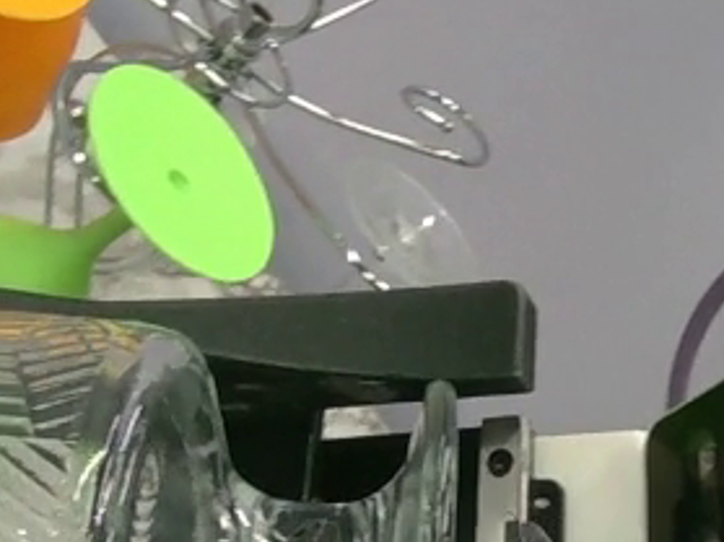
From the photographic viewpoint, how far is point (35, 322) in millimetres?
160

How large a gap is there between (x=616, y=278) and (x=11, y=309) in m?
0.654

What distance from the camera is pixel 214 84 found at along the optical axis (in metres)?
0.414

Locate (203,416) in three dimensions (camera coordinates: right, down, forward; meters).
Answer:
(-0.025, 0.023, 0.161)

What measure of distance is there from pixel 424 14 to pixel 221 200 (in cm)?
48.7

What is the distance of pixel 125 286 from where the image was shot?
0.753m

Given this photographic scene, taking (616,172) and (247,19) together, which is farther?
(616,172)

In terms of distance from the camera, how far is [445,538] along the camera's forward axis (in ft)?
0.494

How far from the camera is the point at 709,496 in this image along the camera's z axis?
6.81 inches

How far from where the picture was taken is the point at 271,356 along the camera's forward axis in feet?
0.640

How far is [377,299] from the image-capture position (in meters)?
0.201

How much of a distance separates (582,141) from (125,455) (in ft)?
2.145

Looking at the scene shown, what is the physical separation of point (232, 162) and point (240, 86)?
0.060 meters

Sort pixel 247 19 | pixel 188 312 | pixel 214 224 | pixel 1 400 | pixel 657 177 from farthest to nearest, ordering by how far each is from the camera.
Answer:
pixel 657 177
pixel 247 19
pixel 214 224
pixel 188 312
pixel 1 400

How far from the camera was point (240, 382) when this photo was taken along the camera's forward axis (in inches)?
7.97

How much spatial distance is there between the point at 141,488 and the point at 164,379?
1.7cm

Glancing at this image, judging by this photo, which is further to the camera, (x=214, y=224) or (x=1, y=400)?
(x=214, y=224)

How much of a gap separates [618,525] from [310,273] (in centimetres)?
68.1

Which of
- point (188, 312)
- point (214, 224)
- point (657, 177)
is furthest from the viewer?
point (657, 177)

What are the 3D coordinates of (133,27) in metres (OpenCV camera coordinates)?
(-0.193, -0.205, 0.933)

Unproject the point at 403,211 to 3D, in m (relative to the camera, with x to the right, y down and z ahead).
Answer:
(0.017, -0.022, 0.403)

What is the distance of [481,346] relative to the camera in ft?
0.629
